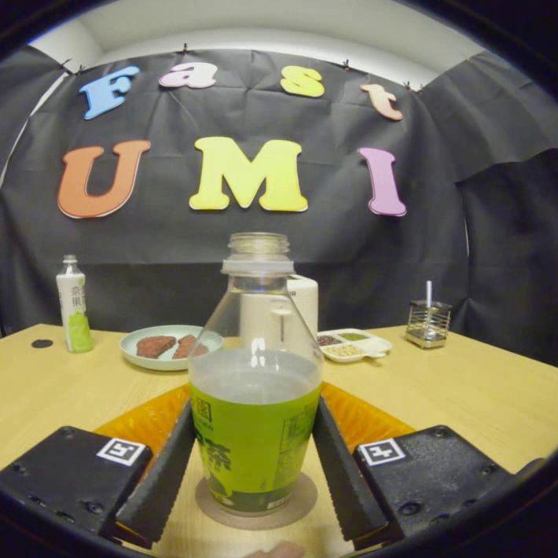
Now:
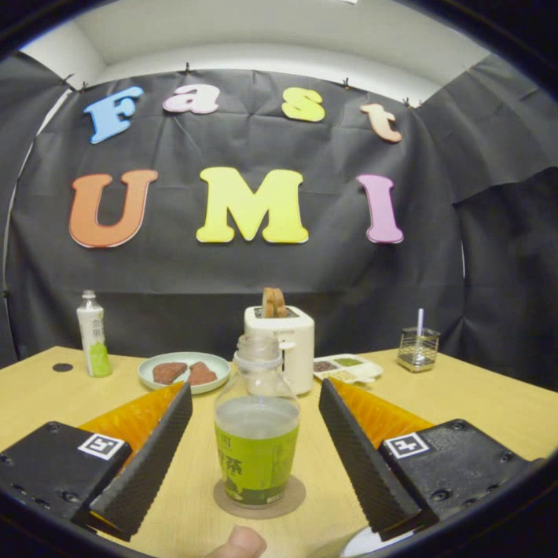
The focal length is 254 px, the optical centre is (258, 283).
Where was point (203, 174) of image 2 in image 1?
[197, 143]
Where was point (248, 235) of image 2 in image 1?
[244, 202]
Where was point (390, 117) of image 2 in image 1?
[390, 97]
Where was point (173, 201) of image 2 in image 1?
[165, 170]
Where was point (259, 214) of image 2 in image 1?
[256, 182]
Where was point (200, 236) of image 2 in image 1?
[193, 204]
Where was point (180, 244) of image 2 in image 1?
[172, 212]
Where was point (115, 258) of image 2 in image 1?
[104, 228]
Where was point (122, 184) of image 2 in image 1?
[113, 155]
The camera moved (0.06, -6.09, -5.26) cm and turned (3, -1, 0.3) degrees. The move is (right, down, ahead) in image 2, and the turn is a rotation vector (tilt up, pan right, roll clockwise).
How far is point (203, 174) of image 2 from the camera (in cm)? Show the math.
Same point in image 1: (197, 143)
Lens distortion: too large to triangulate
Estimated depth ≈ 75.6 cm
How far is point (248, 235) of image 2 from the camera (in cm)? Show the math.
Same point in image 1: (244, 202)
Lens distortion: too large to triangulate
Estimated depth ≈ 76.6 cm
